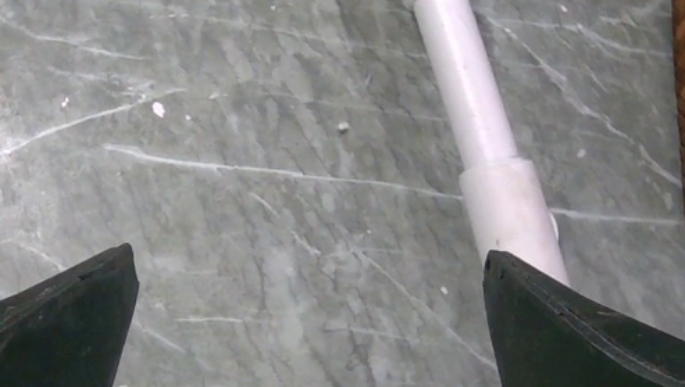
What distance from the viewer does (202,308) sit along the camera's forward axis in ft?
0.96

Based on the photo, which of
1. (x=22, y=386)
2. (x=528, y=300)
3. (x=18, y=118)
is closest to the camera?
(x=22, y=386)

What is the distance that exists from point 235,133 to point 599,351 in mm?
245

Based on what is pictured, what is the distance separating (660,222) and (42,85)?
13.13 inches

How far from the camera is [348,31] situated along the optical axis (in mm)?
325

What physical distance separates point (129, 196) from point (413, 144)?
0.15 metres

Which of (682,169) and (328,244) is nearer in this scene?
(328,244)

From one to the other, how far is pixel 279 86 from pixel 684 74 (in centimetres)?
22.2

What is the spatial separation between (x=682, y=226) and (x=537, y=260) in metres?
0.13

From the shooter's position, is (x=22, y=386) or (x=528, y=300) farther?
(x=528, y=300)

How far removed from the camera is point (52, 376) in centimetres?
10.5

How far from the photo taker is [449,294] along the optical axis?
30.8 cm

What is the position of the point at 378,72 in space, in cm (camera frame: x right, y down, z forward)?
(1.9, -6.5, 32.3)

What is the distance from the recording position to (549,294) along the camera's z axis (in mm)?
112

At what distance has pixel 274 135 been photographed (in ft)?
1.02

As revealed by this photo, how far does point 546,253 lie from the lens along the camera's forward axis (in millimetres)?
253

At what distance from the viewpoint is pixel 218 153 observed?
1.002ft

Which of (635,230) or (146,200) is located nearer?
(146,200)

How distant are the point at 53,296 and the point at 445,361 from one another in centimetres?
23.0

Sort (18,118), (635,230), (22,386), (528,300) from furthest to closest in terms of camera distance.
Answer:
(635,230), (18,118), (528,300), (22,386)

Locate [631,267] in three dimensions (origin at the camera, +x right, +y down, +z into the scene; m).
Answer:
(0.154, 0.039, 0.324)

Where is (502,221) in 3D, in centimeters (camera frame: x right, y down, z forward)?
(6.7, 1.2, 25.5)

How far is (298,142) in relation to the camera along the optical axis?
0.31m
